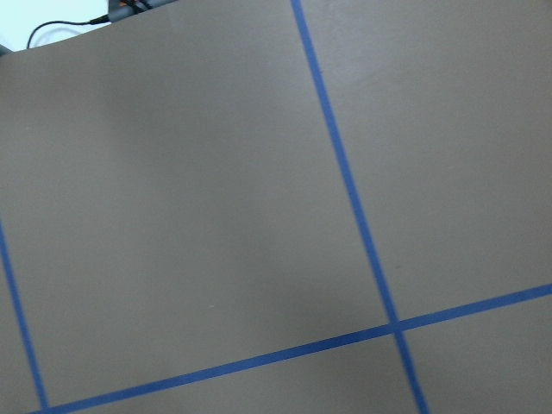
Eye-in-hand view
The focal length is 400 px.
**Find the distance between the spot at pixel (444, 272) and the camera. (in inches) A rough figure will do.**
15

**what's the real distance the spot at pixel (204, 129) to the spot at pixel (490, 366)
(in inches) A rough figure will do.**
15

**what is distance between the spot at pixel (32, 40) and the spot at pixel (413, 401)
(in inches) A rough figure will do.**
25

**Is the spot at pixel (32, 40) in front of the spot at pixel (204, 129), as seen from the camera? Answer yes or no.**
no

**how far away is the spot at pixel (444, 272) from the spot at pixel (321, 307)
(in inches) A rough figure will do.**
5

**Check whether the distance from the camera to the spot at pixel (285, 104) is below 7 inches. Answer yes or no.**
no

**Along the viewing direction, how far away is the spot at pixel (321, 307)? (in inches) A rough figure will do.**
16

